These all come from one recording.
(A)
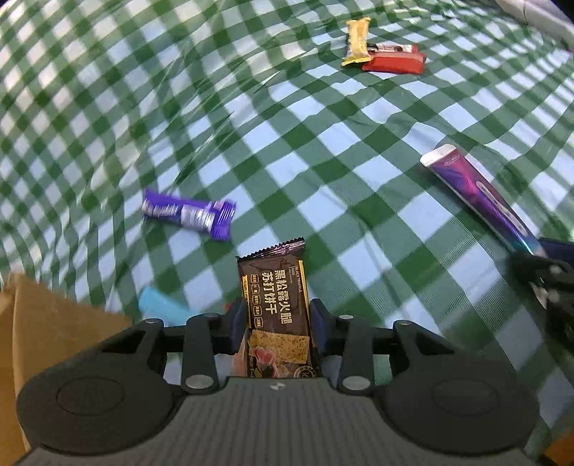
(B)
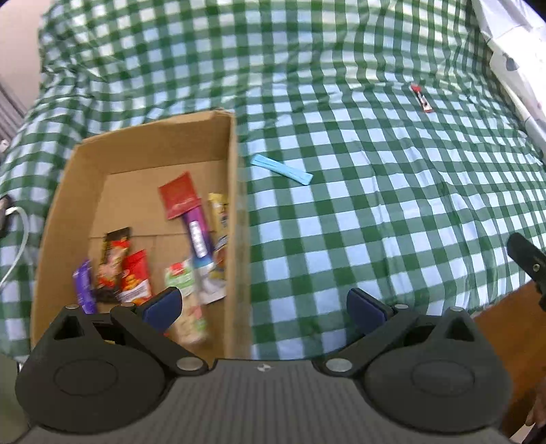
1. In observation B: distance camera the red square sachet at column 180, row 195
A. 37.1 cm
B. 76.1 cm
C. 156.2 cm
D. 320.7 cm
A. 37.1 cm
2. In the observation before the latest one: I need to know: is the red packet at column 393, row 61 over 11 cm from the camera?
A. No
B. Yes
B. Yes
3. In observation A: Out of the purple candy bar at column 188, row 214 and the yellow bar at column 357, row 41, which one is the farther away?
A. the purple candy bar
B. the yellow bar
B. the yellow bar
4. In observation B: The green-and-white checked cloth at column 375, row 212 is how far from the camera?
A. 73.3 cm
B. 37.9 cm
B. 37.9 cm
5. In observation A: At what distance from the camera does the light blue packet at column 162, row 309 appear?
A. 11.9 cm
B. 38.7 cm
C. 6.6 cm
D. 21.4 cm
D. 21.4 cm
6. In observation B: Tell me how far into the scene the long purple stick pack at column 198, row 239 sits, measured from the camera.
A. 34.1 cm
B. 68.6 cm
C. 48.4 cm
A. 34.1 cm
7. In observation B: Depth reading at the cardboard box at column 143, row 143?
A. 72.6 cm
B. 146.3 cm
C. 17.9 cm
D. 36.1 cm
D. 36.1 cm
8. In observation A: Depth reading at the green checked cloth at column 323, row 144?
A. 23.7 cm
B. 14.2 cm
A. 23.7 cm
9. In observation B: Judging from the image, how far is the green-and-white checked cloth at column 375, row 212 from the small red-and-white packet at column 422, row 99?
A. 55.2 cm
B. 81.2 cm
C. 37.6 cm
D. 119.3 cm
C. 37.6 cm
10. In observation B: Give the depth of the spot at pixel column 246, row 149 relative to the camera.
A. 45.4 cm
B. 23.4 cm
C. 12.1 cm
A. 45.4 cm
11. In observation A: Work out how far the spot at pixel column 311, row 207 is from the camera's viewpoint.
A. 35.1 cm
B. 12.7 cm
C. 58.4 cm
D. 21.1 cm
D. 21.1 cm
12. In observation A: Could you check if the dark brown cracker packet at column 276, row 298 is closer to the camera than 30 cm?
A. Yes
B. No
A. Yes
